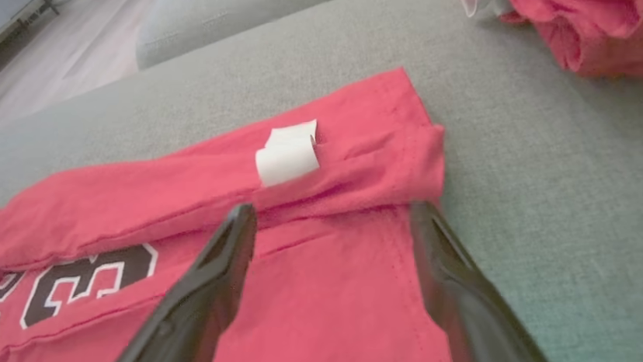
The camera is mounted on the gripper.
Give me the range from the camera to the spot at (236, 123).
(a) 9.8 inches
(b) 5.6 inches
Answer: a
Kindly provide the distance between the spot at (127, 36) and the spot at (566, 58).
(a) 53.0 inches
(b) 79.6 inches
Answer: b
Check whether the distance from the camera to the spot at (268, 54) is below 4.8 inches.
(a) Yes
(b) No
Answer: b
the depth at the spot at (480, 328)?
(a) 0.6 inches
(b) 5.5 inches
(c) 1.3 inches
(d) 2.7 inches
Answer: d
Give me the range from the camera to the spot at (566, 58).
(a) 3.1 inches
(b) 6.3 inches
(c) 12.7 inches
(d) 1.5 inches
Answer: b
